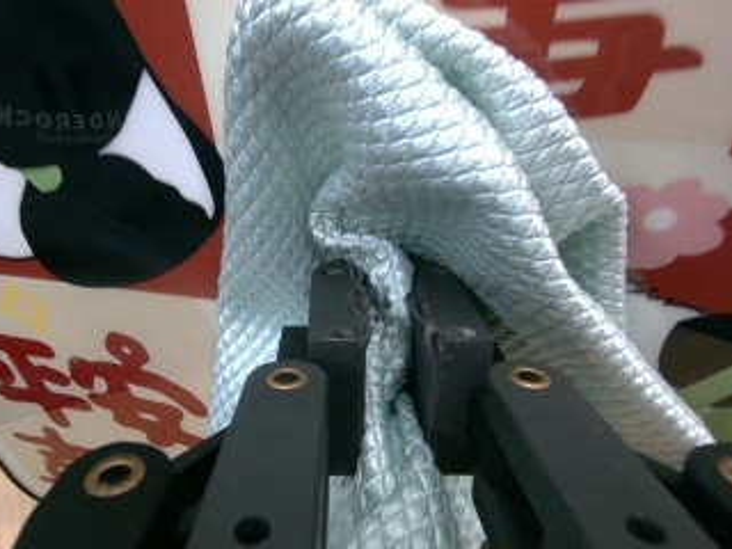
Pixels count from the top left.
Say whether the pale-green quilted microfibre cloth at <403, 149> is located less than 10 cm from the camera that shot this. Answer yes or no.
yes
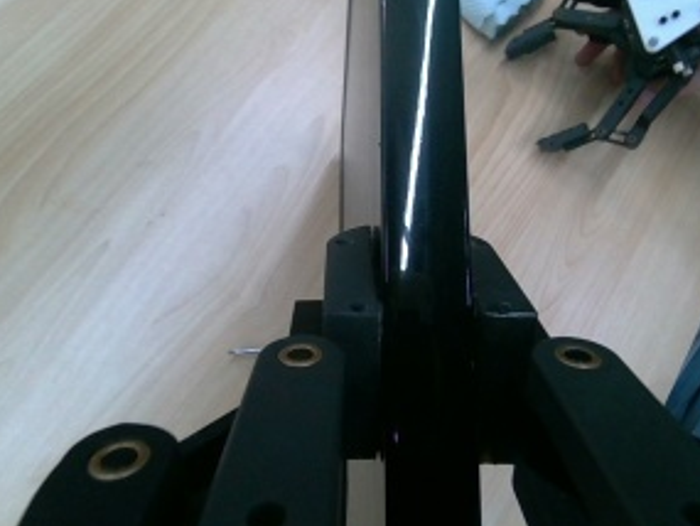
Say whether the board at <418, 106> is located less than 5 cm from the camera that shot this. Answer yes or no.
no
